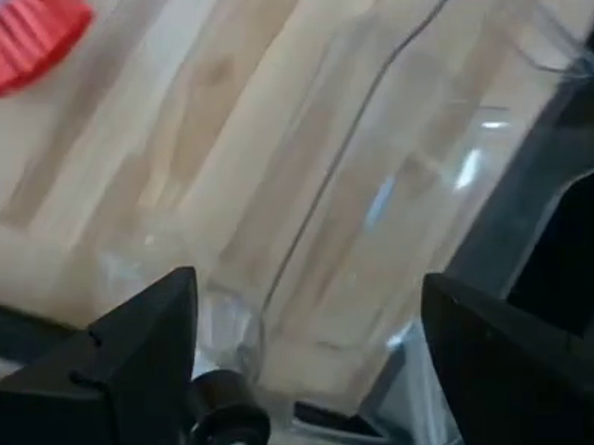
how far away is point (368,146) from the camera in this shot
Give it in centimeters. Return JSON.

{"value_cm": 39.5}

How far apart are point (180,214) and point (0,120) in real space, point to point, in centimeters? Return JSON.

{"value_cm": 12.3}

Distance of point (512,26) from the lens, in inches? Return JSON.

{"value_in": 17.3}

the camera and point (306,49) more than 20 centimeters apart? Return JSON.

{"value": true}

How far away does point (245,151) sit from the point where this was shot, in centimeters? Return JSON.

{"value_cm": 34.5}

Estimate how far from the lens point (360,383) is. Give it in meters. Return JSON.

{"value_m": 0.452}

